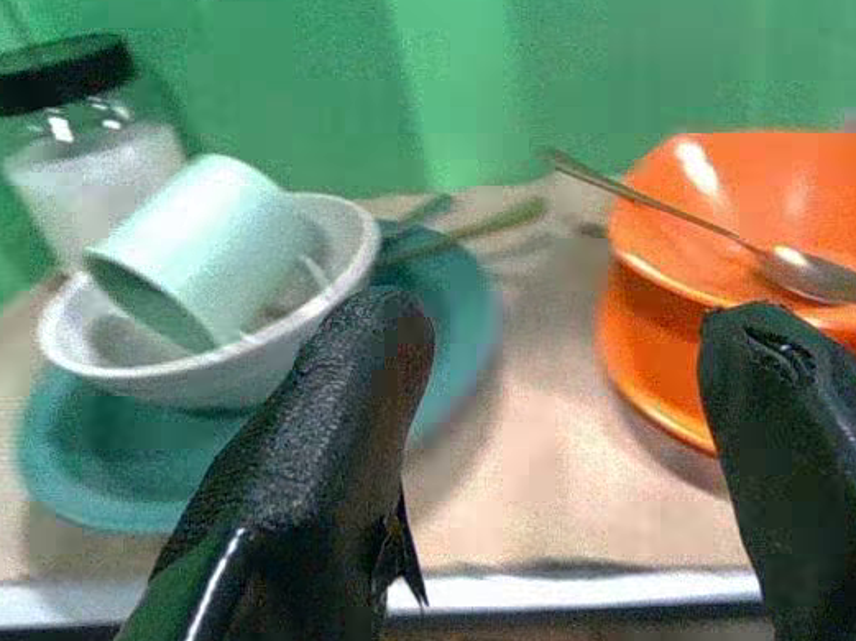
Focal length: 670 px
the teal plate @ (114,462) depth estimate: 29.3 cm.
the pale green cup @ (204,252) width across: 9.0 cm.
measured depth of the white bowl @ (87,337): 31.8 cm.
